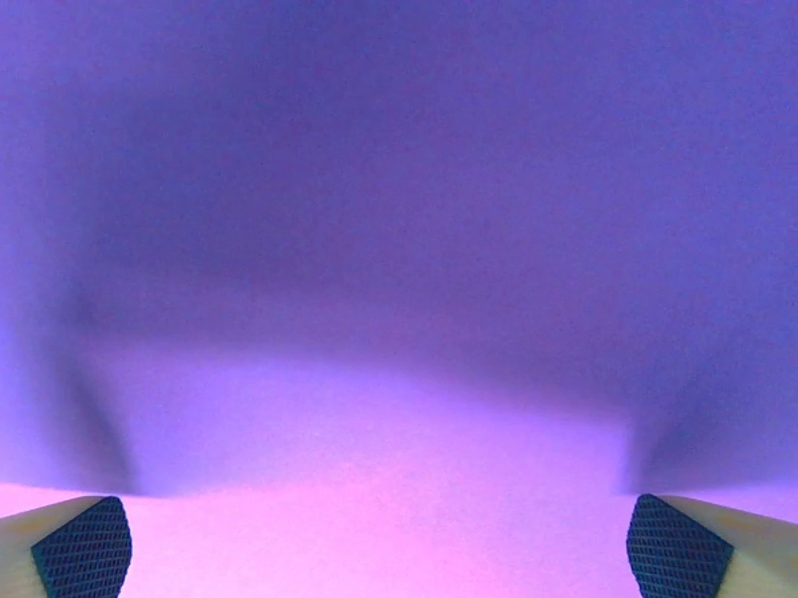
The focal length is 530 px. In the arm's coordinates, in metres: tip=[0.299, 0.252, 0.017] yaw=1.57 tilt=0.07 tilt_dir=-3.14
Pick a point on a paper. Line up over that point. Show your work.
Paper: pixel (369, 511)
Spot straight below the gripper: (378, 487)
Offset right in the image: about -0.001 m
Offset up in the image: about -0.006 m
Image right, in the arm's axes = (cos(yaw), sin(yaw)) = (cos(1.57), sin(1.57)) = (0.001, 1.000)
Image up, in the arm's axes = (-sin(yaw), cos(yaw)) = (-1.000, 0.001)
Move = offset right * image right + offset up * image up = -0.001 * (0.001, 1.000) + (-0.006) * (-1.000, 0.001) = (0.006, -0.001) m
New position = tip + move = (0.299, 0.252) + (0.006, -0.001) = (0.305, 0.251) m
Length of the move = sqrt(0.006^2 + (-0.001)^2) = 0.006 m
Lined up to begin with (within 0.02 m)? 0.006 < 0.02, so yes
